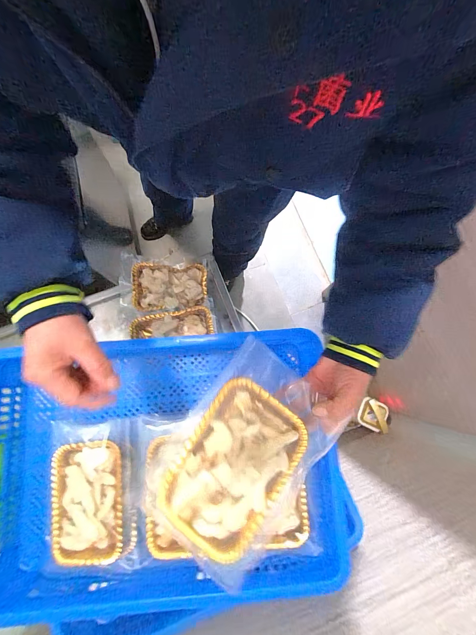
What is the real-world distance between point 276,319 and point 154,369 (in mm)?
719

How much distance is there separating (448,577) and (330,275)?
1015 mm

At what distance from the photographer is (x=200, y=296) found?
71.3cm

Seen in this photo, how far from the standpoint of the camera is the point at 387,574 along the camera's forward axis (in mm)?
470

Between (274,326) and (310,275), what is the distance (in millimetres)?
292

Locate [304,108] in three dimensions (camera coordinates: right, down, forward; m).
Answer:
(0.038, -0.119, 0.162)

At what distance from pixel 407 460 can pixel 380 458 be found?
8.4cm

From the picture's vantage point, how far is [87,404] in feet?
0.914

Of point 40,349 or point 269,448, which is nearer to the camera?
point 40,349

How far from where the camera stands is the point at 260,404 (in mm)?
364

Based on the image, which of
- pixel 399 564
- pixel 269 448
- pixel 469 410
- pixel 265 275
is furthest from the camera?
pixel 265 275

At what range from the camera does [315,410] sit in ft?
1.103

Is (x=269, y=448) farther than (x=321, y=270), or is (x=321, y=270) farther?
(x=321, y=270)

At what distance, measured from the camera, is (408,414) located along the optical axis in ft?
3.051

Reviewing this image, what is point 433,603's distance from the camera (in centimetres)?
40.5

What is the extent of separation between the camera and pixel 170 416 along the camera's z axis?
1.823 ft

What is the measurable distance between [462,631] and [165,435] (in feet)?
1.578

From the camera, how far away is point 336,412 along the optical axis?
1.044 ft

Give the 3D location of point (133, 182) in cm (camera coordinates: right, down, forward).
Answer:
(-45.8, -59.1, 123.5)

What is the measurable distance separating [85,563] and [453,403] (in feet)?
2.999

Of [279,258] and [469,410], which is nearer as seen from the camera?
[469,410]

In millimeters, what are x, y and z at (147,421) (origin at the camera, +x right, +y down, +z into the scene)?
(-168, 192, 524)

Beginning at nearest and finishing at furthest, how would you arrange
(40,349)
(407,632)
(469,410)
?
(40,349)
(407,632)
(469,410)
